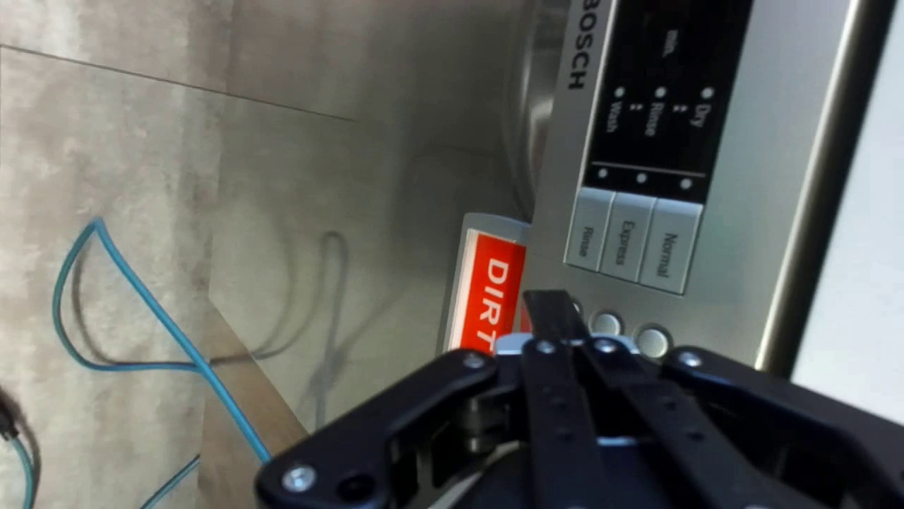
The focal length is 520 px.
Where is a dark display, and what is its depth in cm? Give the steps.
Location: (676, 41)
Endpoints: (604, 79), (728, 105)
Span in the image = sqrt((728 - 604)^2 + (105 - 79)^2) = 127 px
Actual span: about 4.7 cm
Distance = focal length * actual span / span in the image = 520 * 4.7 / 127 = 19.2 cm
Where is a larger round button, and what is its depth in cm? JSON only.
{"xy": [651, 340], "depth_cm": 18.5}
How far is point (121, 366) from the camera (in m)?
0.794
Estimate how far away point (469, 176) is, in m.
0.285
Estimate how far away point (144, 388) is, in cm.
82.5
